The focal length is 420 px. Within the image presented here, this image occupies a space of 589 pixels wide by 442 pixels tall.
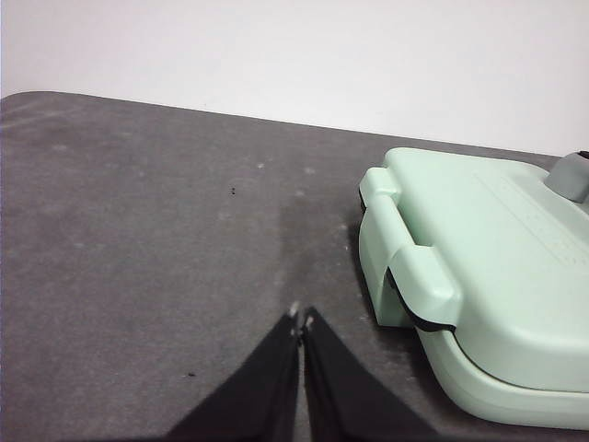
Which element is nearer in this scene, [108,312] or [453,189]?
[108,312]

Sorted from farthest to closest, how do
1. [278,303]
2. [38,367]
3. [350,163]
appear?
[350,163] → [278,303] → [38,367]

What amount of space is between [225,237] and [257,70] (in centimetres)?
38.5

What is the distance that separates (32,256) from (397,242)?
10.85 inches

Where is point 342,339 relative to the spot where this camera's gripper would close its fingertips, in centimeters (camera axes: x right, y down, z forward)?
(2.8, 5.5, 17.6)

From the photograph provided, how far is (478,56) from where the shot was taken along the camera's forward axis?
2.229 ft

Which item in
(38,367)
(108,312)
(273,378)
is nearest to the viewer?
(273,378)

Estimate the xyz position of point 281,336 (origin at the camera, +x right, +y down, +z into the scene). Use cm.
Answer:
(-0.5, 2.7, 9.9)

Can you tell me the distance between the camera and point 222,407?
0.074 meters

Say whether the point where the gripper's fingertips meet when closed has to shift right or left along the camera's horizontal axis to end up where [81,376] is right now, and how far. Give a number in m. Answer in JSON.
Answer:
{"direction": "left", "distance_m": 0.128}

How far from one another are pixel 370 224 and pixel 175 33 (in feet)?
1.604

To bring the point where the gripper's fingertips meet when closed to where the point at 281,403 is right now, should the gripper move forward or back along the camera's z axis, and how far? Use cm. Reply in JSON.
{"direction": "back", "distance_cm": 4.0}

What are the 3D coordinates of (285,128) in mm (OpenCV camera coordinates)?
(-26, -153, 685)

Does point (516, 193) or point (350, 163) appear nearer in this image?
point (516, 193)

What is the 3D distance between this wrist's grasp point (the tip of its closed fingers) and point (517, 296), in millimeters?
148

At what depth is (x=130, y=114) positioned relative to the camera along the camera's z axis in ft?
2.074

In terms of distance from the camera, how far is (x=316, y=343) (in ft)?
0.311

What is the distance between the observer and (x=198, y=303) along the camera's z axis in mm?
307

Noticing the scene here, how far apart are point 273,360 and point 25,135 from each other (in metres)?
0.552

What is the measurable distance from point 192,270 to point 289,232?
0.109 meters

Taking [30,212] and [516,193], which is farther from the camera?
[30,212]

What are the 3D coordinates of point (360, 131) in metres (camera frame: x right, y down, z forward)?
(0.103, -0.158, 0.732)

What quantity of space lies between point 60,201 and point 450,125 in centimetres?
61.3

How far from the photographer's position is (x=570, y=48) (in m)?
0.679

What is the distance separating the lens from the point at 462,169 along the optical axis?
1.238 feet

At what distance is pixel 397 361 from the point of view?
0.288m

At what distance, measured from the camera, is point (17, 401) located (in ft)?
0.733
